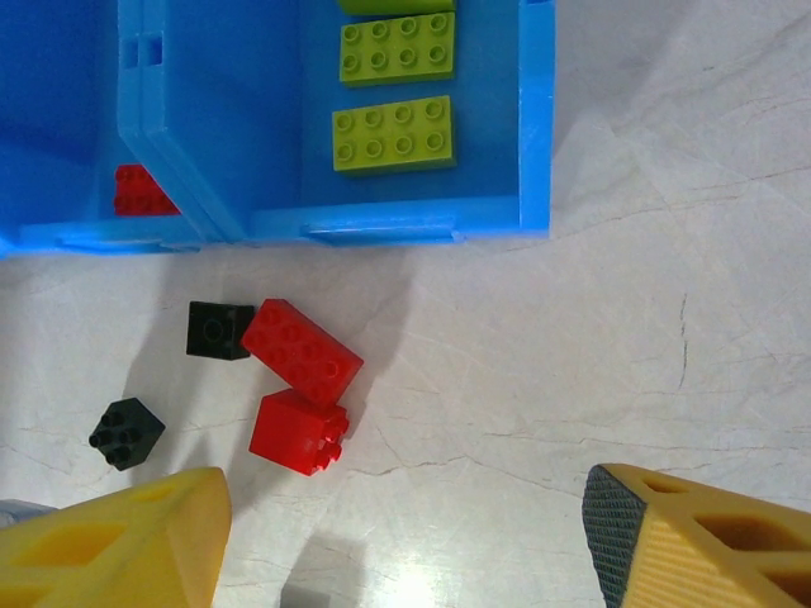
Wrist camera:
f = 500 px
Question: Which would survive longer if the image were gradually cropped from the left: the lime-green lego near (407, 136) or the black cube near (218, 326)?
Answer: The lime-green lego.

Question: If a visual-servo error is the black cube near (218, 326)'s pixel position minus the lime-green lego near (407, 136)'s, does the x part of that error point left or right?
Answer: Left.

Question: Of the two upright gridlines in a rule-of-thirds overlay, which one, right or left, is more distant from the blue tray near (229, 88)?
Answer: Right.

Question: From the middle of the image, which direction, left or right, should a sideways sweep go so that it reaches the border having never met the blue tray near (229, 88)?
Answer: Right.

